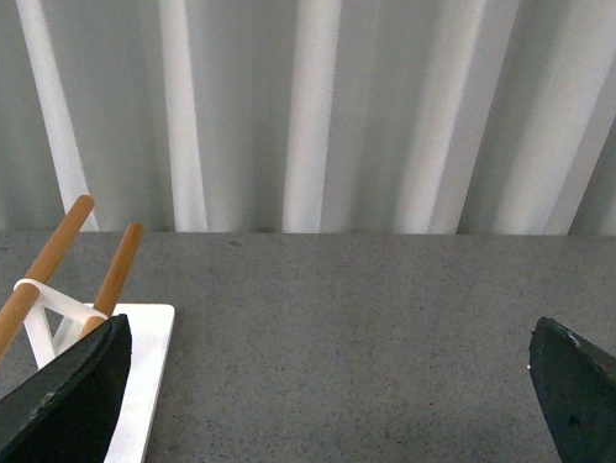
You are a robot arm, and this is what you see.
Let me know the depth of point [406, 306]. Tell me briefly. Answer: 54.6 cm or so.
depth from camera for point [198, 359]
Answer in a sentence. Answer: Point [198, 359] sits about 45.6 cm away.
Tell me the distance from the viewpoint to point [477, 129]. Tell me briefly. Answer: Close to 62.2 cm.
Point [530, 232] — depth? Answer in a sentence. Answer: It's about 71.2 cm away.
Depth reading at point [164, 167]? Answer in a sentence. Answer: The camera is 64.4 cm from point [164, 167].
